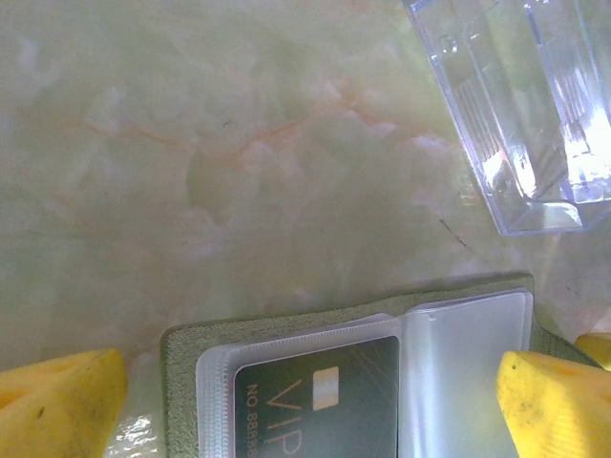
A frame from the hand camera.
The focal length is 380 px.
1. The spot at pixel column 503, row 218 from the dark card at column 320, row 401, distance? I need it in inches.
~4.4 in
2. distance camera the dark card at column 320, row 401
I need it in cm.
~10.9 cm
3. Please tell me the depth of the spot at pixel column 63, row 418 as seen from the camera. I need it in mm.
~72 mm
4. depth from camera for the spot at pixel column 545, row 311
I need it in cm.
~17.8 cm
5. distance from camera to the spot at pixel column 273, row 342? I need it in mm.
~105 mm
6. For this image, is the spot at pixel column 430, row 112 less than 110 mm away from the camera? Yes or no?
no
